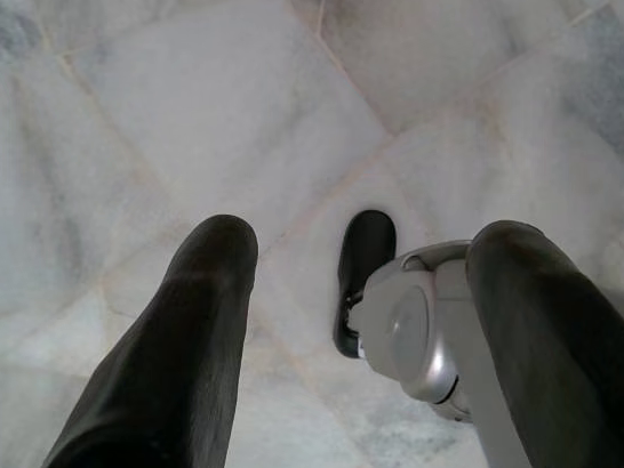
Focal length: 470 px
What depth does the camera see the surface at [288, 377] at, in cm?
64.0
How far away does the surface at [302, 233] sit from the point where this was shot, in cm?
63.1
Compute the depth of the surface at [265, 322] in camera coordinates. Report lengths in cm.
63.8
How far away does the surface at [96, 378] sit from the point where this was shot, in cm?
6.2
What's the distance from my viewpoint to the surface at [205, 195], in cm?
63.6
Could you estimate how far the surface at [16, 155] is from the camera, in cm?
64.8
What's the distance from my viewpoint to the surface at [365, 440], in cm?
64.2
